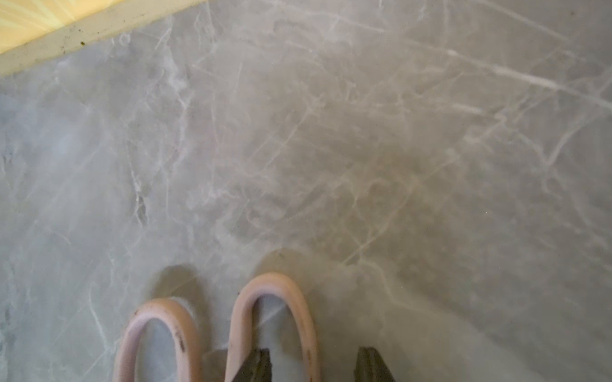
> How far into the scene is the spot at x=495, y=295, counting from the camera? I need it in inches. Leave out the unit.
3.6
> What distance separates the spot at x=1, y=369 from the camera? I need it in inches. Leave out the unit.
5.5
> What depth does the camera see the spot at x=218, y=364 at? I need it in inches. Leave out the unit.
4.4
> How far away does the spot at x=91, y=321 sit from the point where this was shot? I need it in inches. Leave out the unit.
5.1
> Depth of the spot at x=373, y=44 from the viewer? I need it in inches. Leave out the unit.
4.6
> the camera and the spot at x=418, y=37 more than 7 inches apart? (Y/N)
N
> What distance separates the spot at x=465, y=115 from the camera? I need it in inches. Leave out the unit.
4.1
